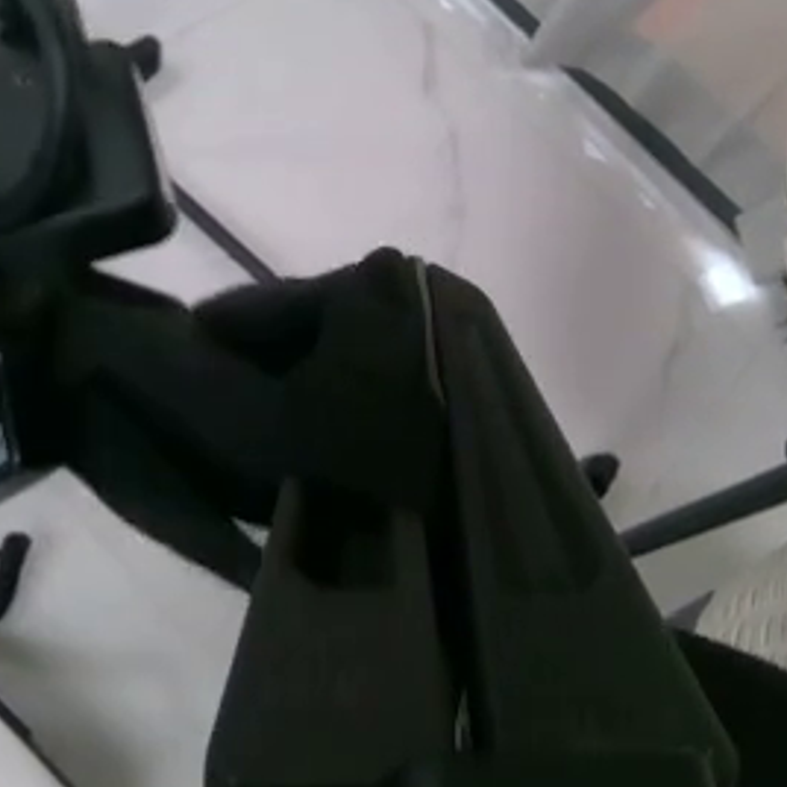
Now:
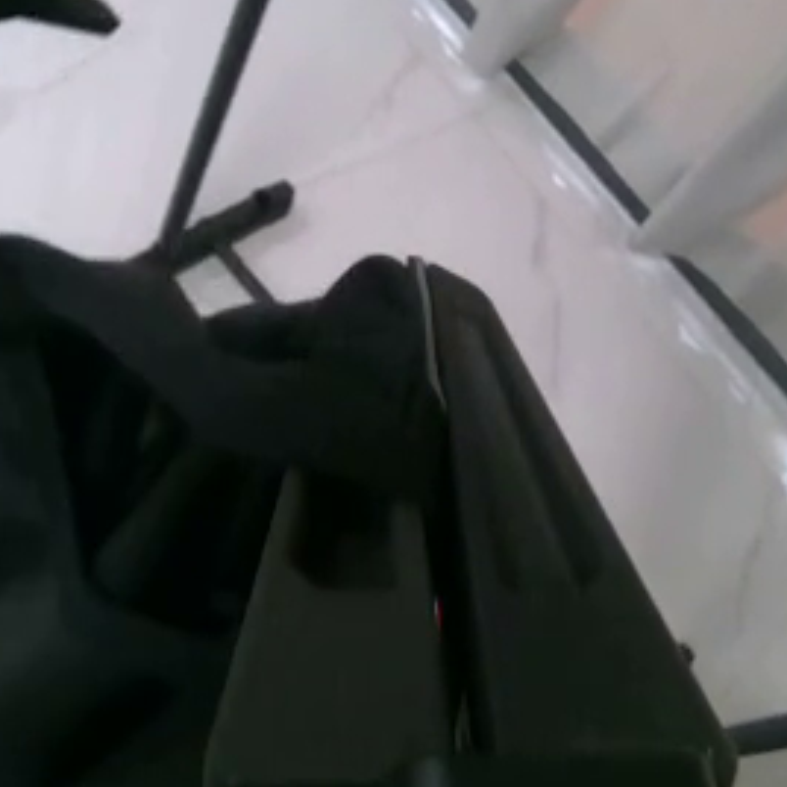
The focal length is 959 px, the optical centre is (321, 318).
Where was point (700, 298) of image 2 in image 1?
[601, 108]
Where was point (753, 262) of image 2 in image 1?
[649, 64]
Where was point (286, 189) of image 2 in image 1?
[151, 44]
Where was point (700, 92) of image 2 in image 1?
out of view
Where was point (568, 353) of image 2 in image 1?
[469, 181]
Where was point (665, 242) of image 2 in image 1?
[558, 54]
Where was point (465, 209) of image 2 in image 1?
[348, 44]
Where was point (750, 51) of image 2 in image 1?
out of view
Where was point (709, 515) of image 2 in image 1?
[625, 325]
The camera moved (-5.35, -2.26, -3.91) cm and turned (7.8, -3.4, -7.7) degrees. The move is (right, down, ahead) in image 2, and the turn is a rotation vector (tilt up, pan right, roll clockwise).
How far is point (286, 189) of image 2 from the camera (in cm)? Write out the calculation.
Same point in image 1: (151, 44)
Lens distortion: small
With the camera's turn undone = (151, 44) rotated by (-7.8, 3.4, 7.7) degrees = (241, 166)
Disparity in x = 241 - 286 = -45 px
Pixels from centre = 241 - 321 = -80 px
Depth = (focal length * move right - pixels from centre * move ahead) / disparity = (959 * (-5.35) - (-80) * (-3.91)) / (-45) = (-5130.65 - 312.8) / (-45) = -5443.45 / (-45) = 121.0 cm
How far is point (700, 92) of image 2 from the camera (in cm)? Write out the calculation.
Same point in image 1: out of view, so can't triangulate
Estimated depth ~ 130.8 cm
